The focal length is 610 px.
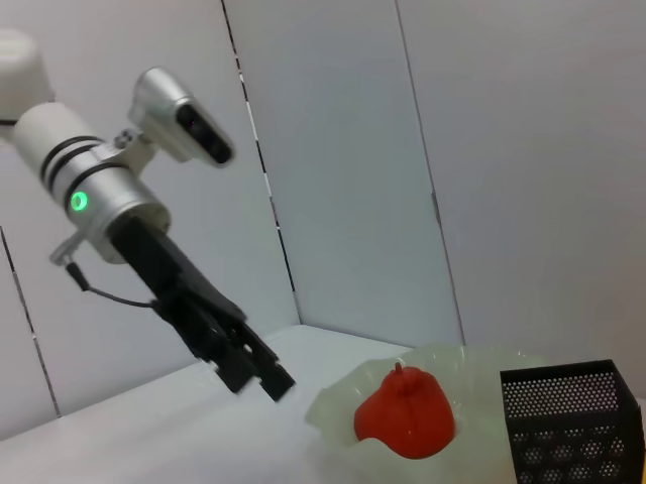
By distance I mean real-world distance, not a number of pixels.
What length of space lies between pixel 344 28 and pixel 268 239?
1.318 ft

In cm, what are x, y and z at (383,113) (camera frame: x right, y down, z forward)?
(6.4, -15.6, 73.1)

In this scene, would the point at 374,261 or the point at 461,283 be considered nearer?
the point at 461,283

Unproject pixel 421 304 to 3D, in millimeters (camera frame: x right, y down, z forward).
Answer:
(115, 76, 770)

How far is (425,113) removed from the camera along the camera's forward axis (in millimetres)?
674

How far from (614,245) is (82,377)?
2.427 ft

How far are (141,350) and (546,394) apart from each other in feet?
2.276

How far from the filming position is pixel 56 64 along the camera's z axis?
0.871 m

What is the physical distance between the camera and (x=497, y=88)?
0.585 metres

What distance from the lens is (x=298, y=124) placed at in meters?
0.895

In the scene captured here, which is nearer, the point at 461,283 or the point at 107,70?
the point at 461,283

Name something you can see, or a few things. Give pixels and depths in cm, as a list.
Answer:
- plate (327, 407): 56.6 cm
- orange (406, 411): 53.2 cm

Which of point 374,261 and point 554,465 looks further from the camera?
point 374,261

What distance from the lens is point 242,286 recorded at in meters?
1.017

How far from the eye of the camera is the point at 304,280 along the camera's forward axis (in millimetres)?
1010

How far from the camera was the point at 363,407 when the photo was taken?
55.8cm

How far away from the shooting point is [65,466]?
69.8 centimetres

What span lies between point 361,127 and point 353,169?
63mm
